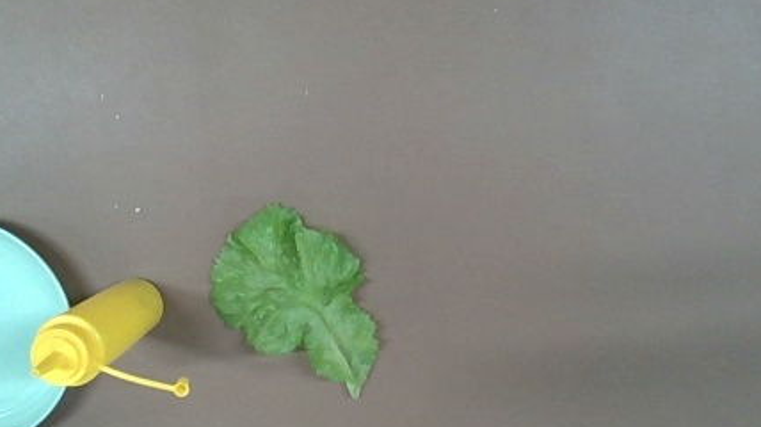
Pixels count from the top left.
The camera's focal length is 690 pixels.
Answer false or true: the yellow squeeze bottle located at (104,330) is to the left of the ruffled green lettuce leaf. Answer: True.
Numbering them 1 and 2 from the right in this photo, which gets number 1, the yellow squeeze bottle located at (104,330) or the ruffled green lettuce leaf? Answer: The ruffled green lettuce leaf.
